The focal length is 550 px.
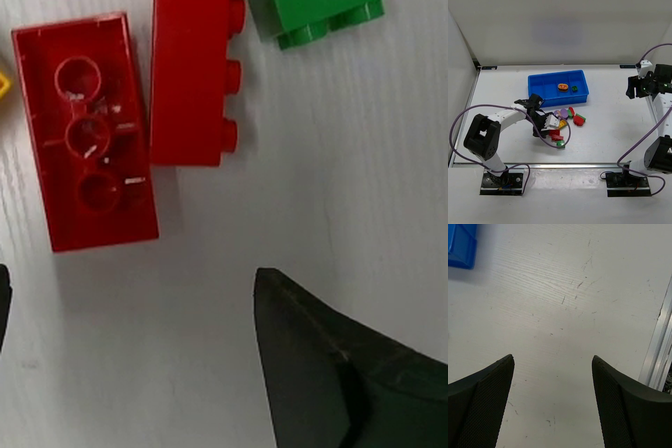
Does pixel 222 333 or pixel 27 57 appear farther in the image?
pixel 222 333

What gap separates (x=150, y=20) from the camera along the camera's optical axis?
0.164 meters

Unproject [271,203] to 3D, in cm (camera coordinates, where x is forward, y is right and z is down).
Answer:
(18.3, 1.5, -0.7)

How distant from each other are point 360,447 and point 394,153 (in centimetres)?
12.4

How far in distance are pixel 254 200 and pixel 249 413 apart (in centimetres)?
7.8

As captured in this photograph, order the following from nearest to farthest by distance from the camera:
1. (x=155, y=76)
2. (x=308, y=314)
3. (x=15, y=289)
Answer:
(x=308, y=314)
(x=155, y=76)
(x=15, y=289)

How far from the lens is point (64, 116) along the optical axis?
0.150m

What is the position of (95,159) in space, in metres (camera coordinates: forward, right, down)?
(0.152, -0.036, -0.018)

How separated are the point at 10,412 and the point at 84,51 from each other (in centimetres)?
12.9

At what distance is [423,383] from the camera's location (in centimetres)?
7.7

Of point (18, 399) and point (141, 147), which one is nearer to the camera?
point (141, 147)

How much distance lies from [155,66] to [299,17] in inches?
1.50

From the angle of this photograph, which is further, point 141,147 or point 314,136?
point 314,136

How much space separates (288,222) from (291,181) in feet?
0.046

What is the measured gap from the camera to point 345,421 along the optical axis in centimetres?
8.2

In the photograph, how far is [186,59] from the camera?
5.50 inches

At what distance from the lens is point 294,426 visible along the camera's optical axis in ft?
0.361

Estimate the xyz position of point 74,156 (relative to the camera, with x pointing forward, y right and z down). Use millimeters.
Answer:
(151, -42, -19)

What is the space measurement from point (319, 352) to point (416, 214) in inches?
4.29

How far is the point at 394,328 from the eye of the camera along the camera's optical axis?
0.652 feet

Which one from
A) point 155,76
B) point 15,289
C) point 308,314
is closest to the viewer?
point 308,314

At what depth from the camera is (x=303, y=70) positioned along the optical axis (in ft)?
0.571

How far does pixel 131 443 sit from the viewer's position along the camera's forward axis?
198mm
